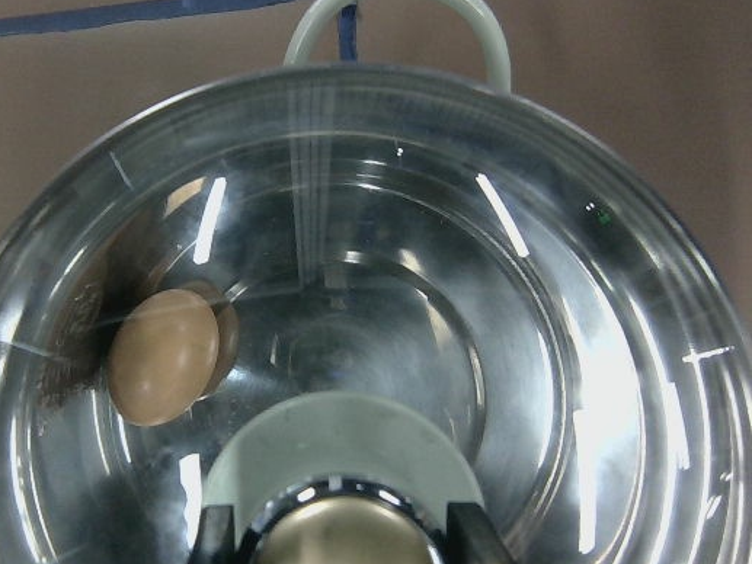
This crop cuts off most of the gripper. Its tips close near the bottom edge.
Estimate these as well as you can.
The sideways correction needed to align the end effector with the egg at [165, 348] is 6.2 cm to the left.
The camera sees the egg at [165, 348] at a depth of 26.9 cm.
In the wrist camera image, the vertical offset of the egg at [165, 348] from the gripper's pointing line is 2.6 cm up.
